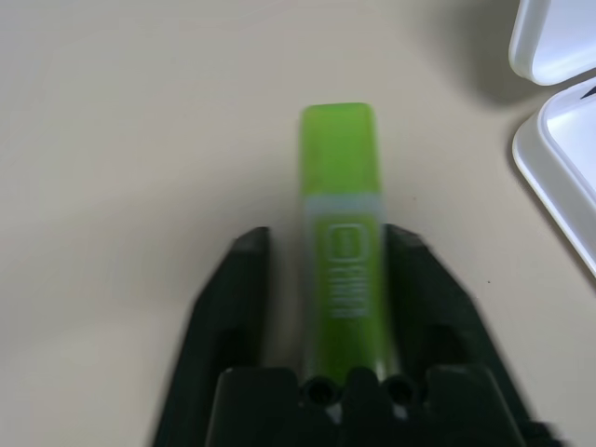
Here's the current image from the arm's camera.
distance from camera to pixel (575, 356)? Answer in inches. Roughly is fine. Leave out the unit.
4
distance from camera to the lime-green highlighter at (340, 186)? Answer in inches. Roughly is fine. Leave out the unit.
5
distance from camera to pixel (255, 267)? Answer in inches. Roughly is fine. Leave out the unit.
4
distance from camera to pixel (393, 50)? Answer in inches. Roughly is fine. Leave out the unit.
6
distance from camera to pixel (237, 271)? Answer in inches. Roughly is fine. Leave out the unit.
4
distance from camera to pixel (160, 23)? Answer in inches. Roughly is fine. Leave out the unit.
6
